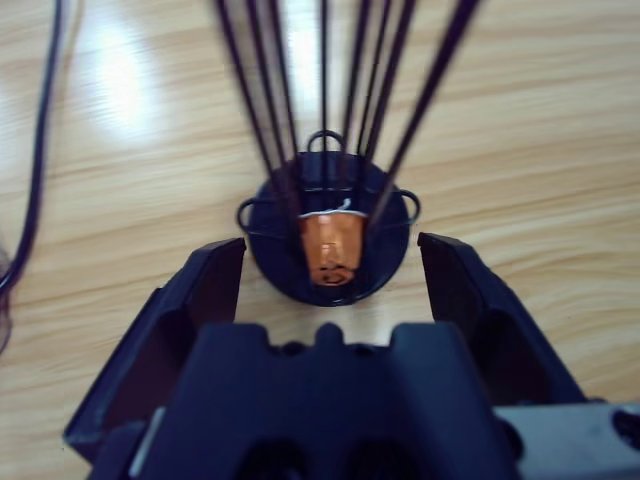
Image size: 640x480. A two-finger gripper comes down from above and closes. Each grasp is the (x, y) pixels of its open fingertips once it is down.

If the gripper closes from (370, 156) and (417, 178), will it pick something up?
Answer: No

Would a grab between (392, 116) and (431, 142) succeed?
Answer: Yes

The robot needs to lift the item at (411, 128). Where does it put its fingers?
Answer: [[392, 189], [407, 113]]

